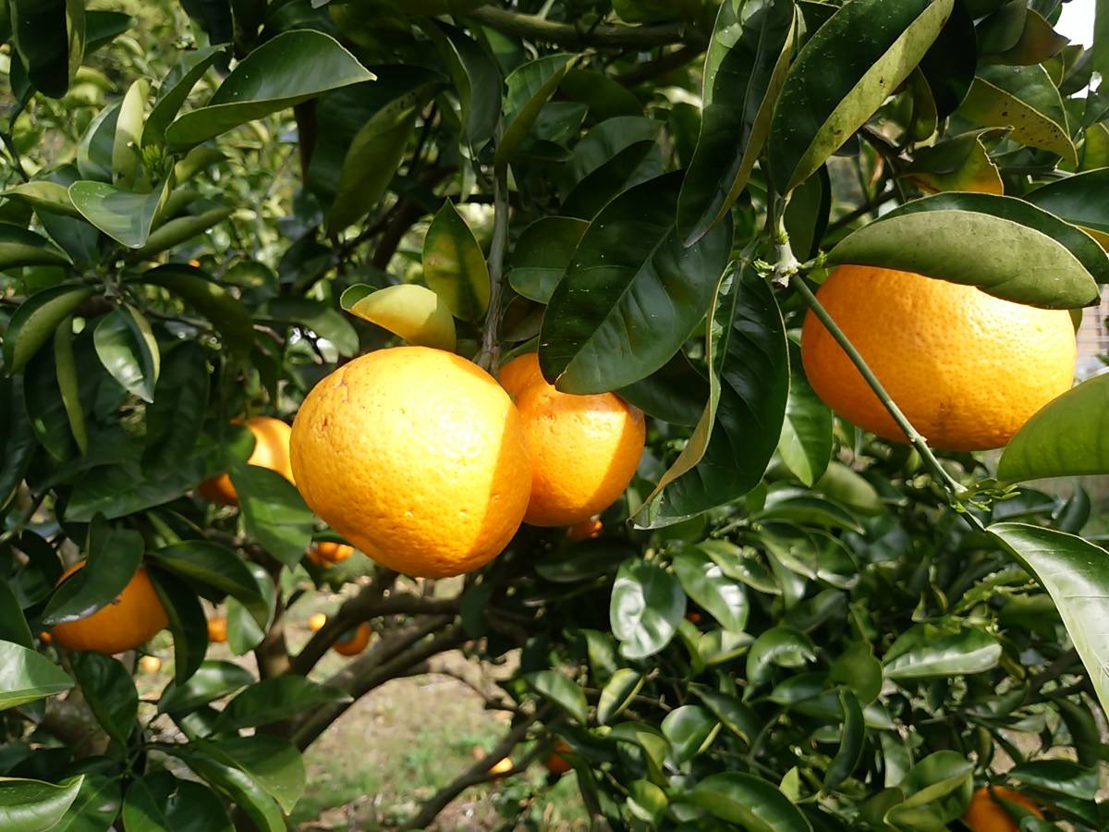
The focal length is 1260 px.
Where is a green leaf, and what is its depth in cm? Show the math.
Pixel: (730, 404)
Edges: (697, 512), (767, 284)
Span in the image = √((767 - 697)² + (512 - 284)²) = 239 px
Physical span ≈ 8.7 cm
Distance = focal length × physical span / span in the image = 1260 × 8.7 / 239 = 45.9 cm
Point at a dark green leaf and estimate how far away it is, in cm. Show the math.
Pixel: (630, 292)
Edges: (564, 389), (676, 178)
Span in the image = √((676 - 564)² + (389 - 178)²) = 239 px
Physical span ≈ 8.8 cm
Distance = focal length × physical span / span in the image = 1260 × 8.8 / 239 = 46.4 cm
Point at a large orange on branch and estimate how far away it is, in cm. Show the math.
Pixel: (936, 356)
Edges: (803, 332), (1071, 381)
Span in the image = √((1071 - 803)² + (381 - 332)²) = 272 px
Physical span ≈ 10.5 cm
Distance = focal length × physical span / span in the image = 1260 × 10.5 / 272 = 48.6 cm
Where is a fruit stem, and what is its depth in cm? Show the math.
Pixel: (882, 394)
Edges: (775, 270), (975, 518)
Span in the image = √((975 - 775)² + (518 - 270)²) = 319 px
Physical span ≈ 11.1 cm
Distance = focal length × physical span / span in the image = 1260 × 11.1 / 319 = 43.8 cm
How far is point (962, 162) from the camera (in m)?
0.506
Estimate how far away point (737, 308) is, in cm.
46.6
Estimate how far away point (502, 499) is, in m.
0.465
